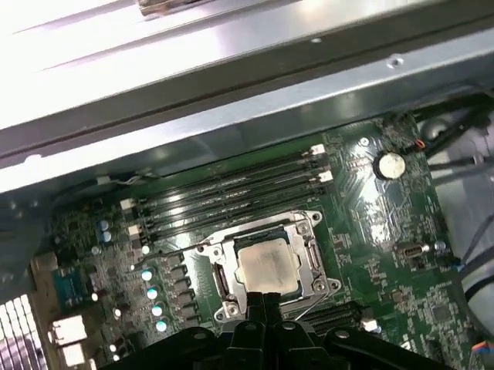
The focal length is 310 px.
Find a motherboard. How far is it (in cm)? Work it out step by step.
Location: (326, 219)
Opposite edges: (50, 336), (447, 236)
Size in the image = sqrt((447 - 50)^2 + (336 - 236)^2) = 409 px
Physical size: about 30.6 cm
Depth = focal length * physical size / size in the image = 310 * 30.6 / 409 = 23.2 cm
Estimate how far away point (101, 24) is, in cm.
27.0
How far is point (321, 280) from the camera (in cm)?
23.5
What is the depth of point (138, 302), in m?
0.24
